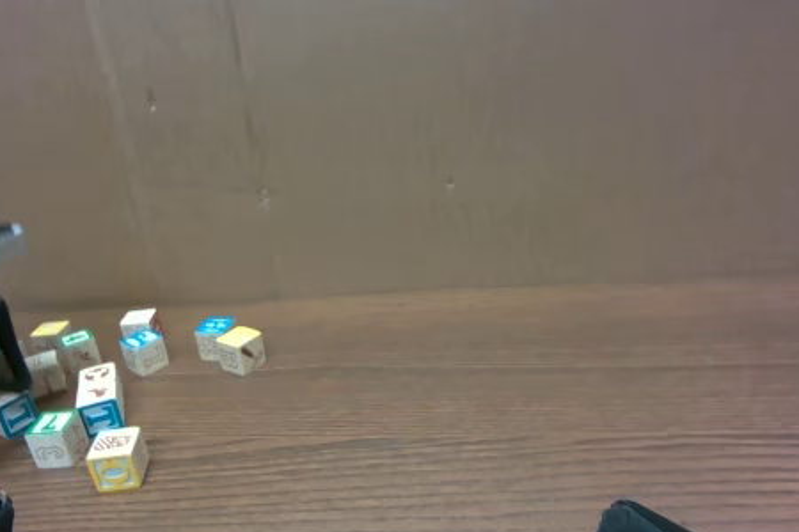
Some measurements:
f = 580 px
- Asked to hand over the left-hand one of the two as seen in the picture, which would you give, the lettered block near (9,410) or the cube near (242,343)? Answer in JSON.
- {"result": "the lettered block"}
- Suppose the lettered block near (9,410) and a cup placed at the exact middle of the image trade positions. Which way does the lettered block near (9,410) travel, right or left? Answer in JSON.
- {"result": "right"}
